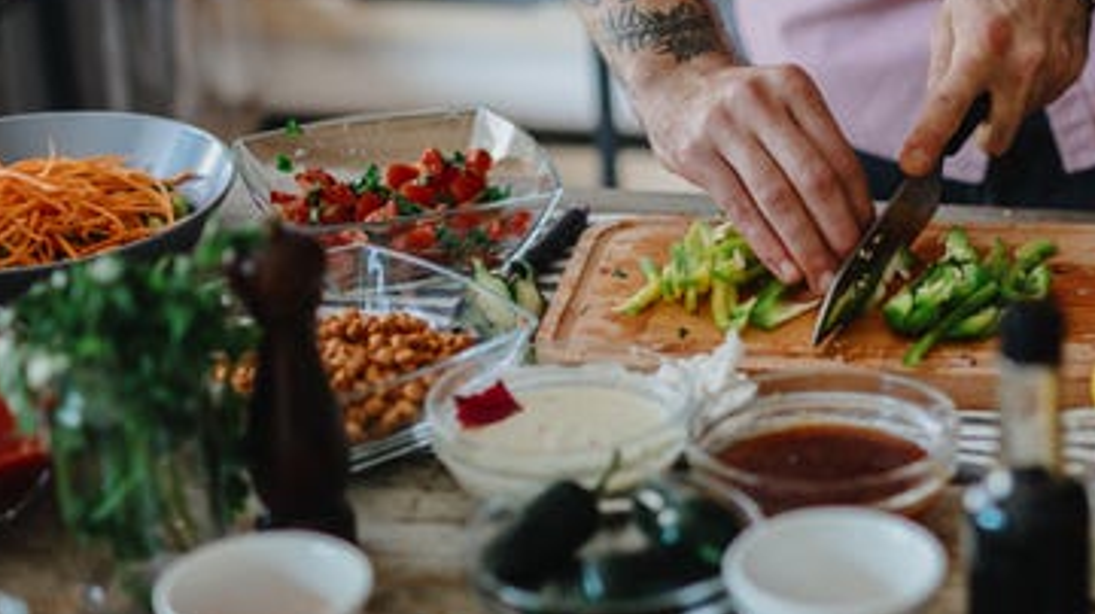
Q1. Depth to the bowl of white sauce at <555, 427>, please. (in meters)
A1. 1.6 m

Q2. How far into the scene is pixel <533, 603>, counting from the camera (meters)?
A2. 1.4 m

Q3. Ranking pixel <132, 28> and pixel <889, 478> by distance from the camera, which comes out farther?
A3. Pixel <132, 28>

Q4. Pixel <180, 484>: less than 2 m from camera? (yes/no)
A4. Yes

